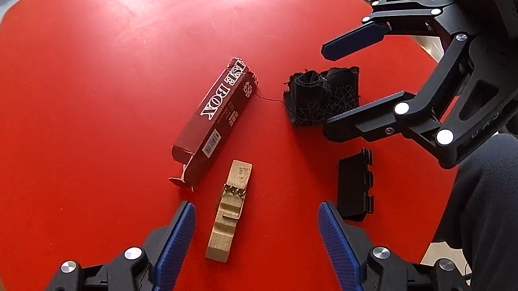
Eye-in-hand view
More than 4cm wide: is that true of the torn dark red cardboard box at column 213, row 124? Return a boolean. false
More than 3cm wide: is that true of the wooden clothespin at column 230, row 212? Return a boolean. false
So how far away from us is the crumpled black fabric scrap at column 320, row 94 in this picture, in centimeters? 13.7
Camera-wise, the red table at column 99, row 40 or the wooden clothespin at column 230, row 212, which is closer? wooden clothespin
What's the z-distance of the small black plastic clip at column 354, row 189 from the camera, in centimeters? 13.0
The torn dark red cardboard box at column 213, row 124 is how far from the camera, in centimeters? 13.8
